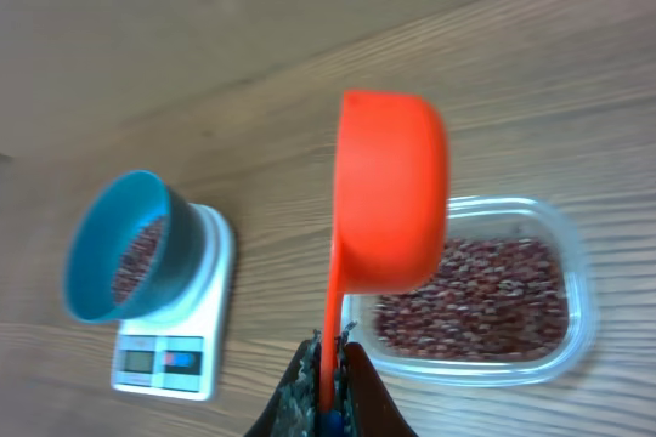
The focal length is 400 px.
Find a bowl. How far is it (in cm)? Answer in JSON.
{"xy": [137, 199], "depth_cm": 47.6}
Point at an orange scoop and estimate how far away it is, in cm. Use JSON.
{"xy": [390, 182], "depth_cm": 9.6}
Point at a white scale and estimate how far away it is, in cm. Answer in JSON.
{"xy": [169, 340], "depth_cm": 43.7}
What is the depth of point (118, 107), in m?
0.70
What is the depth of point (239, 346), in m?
0.41
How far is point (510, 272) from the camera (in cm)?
28.8
